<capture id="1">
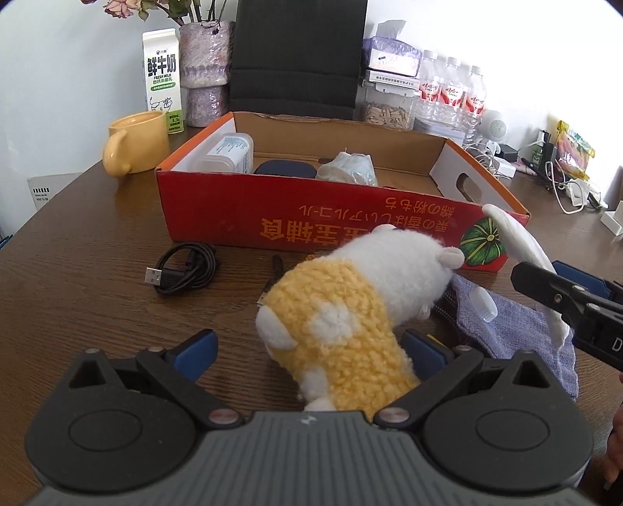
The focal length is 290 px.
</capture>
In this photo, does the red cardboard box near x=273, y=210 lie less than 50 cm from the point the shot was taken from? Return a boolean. true
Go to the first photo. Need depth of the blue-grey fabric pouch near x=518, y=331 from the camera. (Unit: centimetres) about 19.0 cm
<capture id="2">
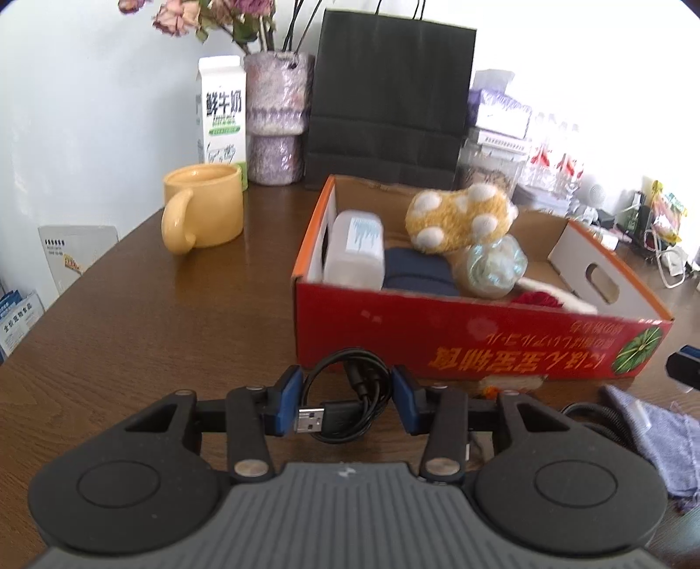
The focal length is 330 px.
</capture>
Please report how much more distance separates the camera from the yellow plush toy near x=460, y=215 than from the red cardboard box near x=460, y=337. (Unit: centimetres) about 8.5 cm
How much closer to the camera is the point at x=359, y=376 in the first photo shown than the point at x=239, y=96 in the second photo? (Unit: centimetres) 31.7 cm
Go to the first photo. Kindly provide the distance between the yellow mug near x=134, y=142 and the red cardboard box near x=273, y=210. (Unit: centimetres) about 27.5 cm
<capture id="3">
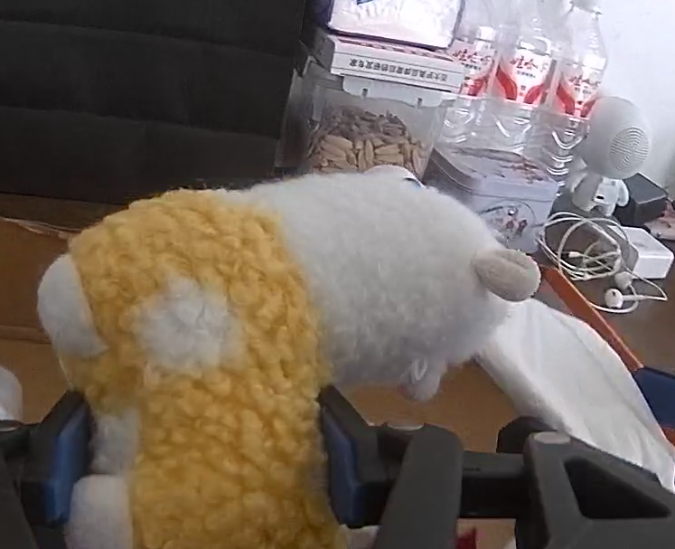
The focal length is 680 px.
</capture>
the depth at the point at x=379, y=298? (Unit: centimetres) about 14.3 cm
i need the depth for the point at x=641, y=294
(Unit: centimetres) about 55.8 cm
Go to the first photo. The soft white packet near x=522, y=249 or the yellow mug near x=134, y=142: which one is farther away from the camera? the yellow mug
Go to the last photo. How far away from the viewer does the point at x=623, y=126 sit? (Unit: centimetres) about 62.0 cm
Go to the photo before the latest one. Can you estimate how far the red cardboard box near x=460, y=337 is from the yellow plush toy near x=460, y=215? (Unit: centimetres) about 13.2 cm
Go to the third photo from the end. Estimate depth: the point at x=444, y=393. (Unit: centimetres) about 6.6 cm
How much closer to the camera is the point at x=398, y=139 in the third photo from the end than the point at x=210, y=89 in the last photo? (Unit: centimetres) 6.6 cm
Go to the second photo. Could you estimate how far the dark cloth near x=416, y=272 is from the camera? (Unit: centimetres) about 27.3 cm
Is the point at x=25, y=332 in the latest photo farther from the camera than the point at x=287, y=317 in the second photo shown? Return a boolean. true
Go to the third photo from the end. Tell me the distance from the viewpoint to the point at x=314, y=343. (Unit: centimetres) about 11.9 cm
